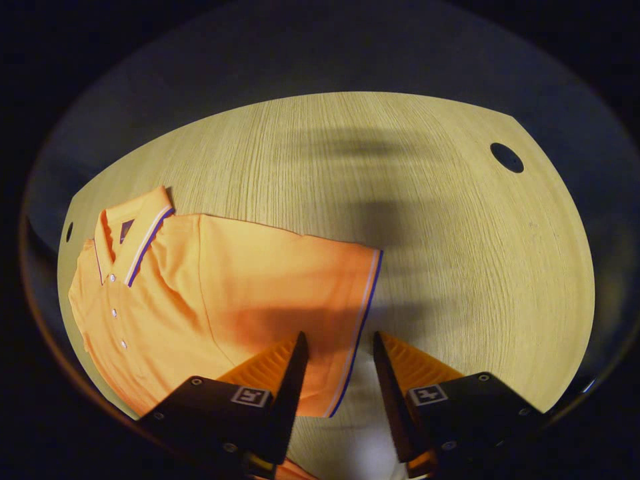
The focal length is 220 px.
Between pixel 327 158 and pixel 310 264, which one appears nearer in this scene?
pixel 310 264

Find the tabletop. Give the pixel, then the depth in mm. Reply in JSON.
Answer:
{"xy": [441, 233], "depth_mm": 140}

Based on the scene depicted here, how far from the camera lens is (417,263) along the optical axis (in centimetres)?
13.6

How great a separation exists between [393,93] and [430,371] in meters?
0.317

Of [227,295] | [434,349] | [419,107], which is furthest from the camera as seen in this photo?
[419,107]

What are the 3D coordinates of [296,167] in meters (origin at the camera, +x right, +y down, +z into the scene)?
(-0.021, -0.070, 0.172)

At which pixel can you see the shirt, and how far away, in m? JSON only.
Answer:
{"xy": [221, 300], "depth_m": 0.141}

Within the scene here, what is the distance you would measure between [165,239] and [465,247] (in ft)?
0.819

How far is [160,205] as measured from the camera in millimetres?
168

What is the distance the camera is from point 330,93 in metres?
0.209

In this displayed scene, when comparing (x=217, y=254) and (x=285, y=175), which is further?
(x=285, y=175)

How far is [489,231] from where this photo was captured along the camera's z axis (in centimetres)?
13.6

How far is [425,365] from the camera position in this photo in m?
0.083

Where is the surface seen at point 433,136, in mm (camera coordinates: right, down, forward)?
(113, -122, 173)

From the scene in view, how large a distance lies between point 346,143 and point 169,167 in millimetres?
206

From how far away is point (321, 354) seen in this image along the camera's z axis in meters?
0.126

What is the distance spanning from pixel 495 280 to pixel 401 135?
171mm

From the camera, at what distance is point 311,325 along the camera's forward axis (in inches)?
5.28

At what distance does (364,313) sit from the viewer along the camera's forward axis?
131 millimetres
